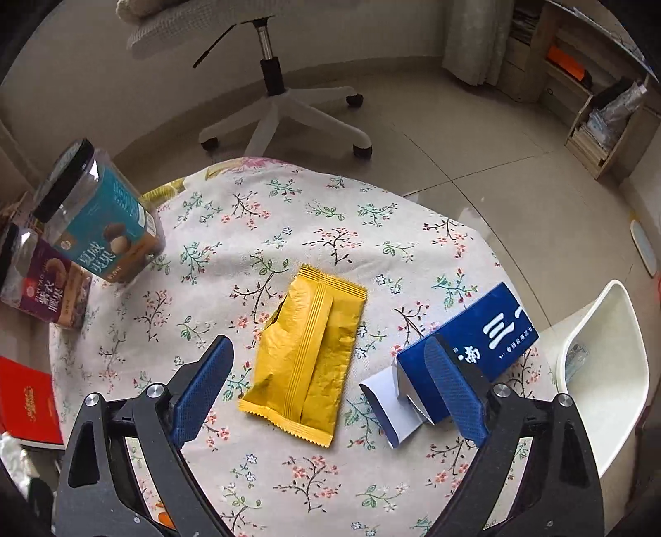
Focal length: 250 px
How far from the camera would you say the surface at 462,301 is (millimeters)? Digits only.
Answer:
200
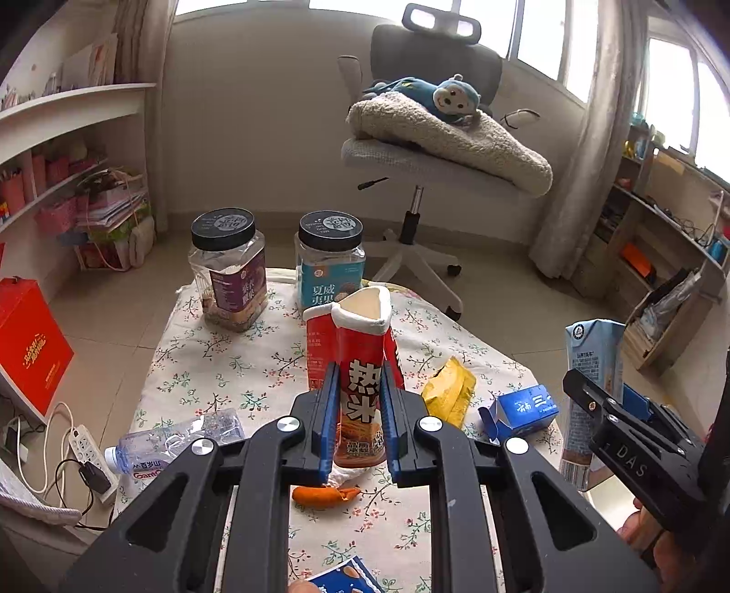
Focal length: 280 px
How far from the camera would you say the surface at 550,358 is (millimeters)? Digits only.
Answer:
864
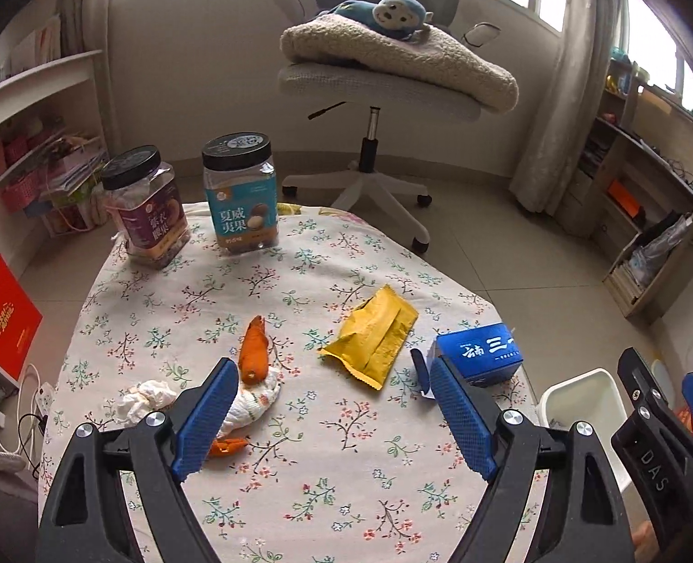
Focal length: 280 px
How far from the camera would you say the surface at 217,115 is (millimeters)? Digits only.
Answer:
957
